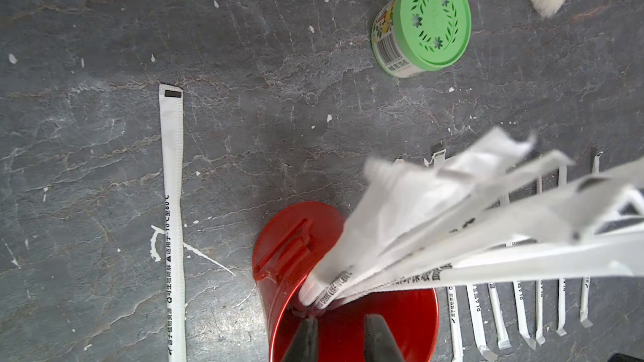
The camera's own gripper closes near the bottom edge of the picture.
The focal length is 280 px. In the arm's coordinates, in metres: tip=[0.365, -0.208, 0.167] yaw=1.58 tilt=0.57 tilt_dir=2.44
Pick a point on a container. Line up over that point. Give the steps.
Container: pixel (288, 246)
Going straight down, the gripper lands at: (308, 288)
Offset right in the image ≈ -0.003 m
Offset up in the image ≈ 0.012 m
Image right, in the arm's axes = (cos(yaw), sin(yaw)) = (cos(1.58), sin(1.58)) = (-0.009, 1.000)
Image up, in the arm's axes = (-sin(yaw), cos(yaw)) = (-1.000, -0.009)
Move = offset right × image right + offset up × image up = -0.003 × (-0.009, 1.000) + 0.012 × (-1.000, -0.009) = (-0.012, -0.003) m
New position = tip + move = (0.365, -0.208) + (-0.012, -0.003) = (0.353, -0.211) m
Distance to move = √((-0.012)² + (-0.003)²) = 0.012 m
Lined up before the move (within 0.02 m)? 0.012 < 0.02, so yes
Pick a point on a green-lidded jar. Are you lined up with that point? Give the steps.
Green-lidded jar: pixel (423, 25)
Going straight down, the gripper lands at: (308, 288)
Offset right in the image ≈ 0.107 m
Offset up in the image ≈ 0.153 m
Image right, in the arm's axes = (cos(yaw), sin(yaw)) = (cos(1.58), sin(1.58)) = (-0.009, 1.000)
Image up, in the arm's axes = (-sin(yaw), cos(yaw)) = (-1.000, -0.009)
Move = offset right × image right + offset up × image up = 0.107 × (-0.009, 1.000) + 0.153 × (-1.000, -0.009) = (-0.154, 0.106) m
New position = tip + move = (0.365, -0.208) + (-0.154, 0.106) = (0.211, -0.102) m
Distance to move = √((-0.154)² + 0.106²) = 0.187 m
Lined up (within 0.02 m)? 0.187 ≥ 0.02, so no
